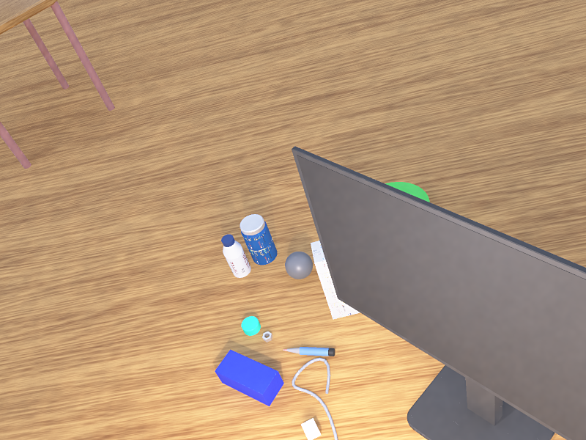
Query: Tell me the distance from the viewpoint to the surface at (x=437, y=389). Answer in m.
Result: 1.09 m
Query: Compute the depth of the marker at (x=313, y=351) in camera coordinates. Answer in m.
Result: 1.21 m
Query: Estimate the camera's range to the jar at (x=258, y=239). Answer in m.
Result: 1.37 m
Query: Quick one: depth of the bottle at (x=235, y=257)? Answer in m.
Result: 1.37 m
